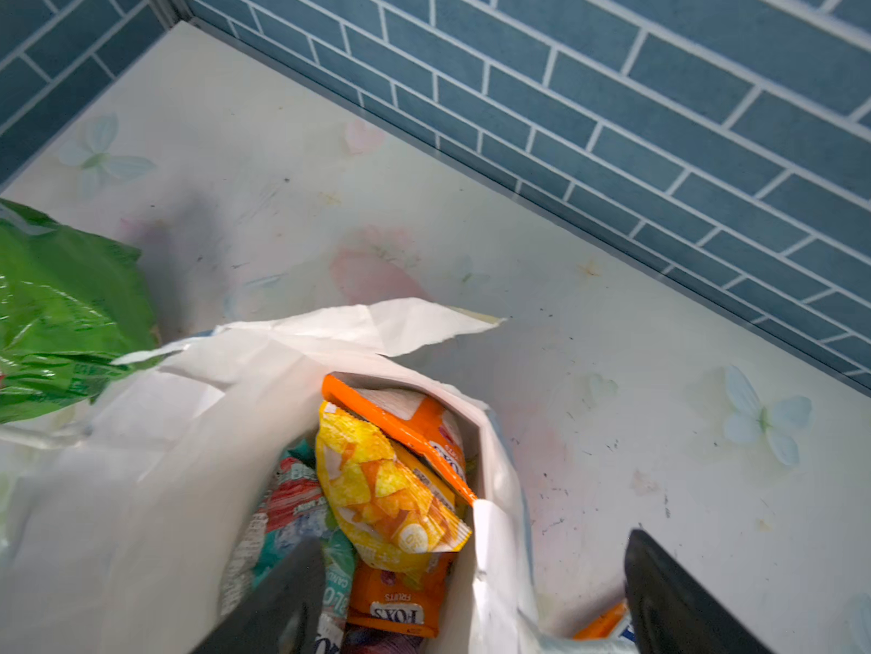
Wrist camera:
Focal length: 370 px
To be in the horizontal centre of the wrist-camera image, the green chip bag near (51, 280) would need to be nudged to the right.
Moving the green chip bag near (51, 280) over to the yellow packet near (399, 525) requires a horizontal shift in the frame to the right.
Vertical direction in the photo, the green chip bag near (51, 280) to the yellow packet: down.
